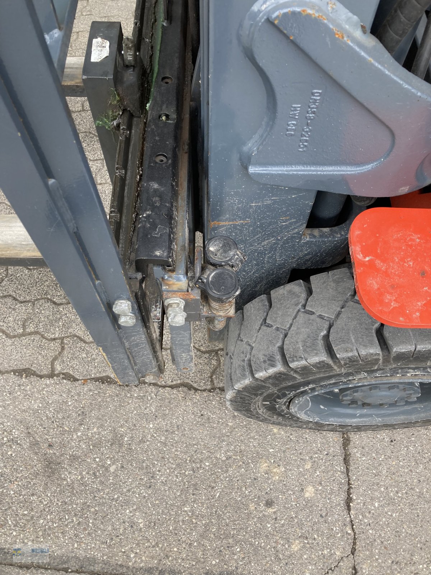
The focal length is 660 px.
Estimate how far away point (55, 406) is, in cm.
135.7
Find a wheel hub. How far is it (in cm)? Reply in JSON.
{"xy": [380, 395], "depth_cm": 125.1}
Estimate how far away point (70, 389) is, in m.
1.380
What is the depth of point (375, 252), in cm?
95.6
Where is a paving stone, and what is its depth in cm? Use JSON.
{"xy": [56, 320], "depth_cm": 145.9}
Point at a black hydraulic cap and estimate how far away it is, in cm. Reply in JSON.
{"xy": [223, 252], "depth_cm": 101.3}
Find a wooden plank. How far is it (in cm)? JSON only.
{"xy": [73, 76], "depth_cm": 131.4}
